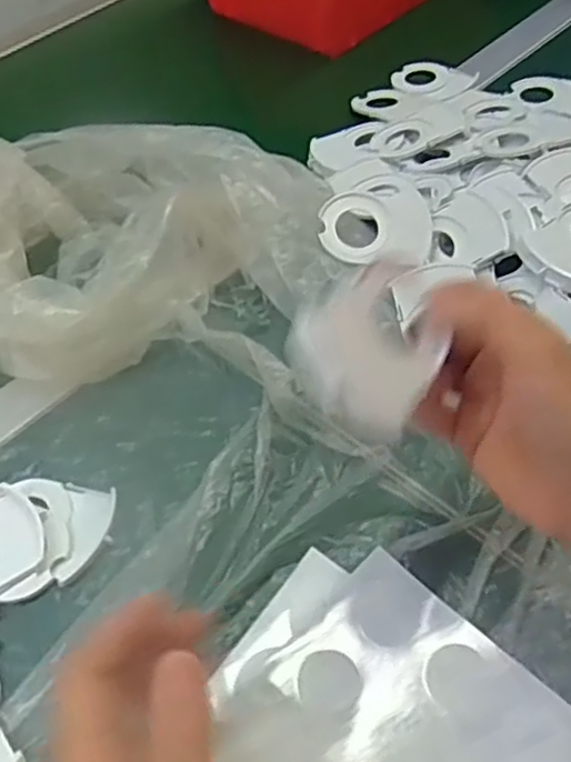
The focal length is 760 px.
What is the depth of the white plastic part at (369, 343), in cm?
31.4
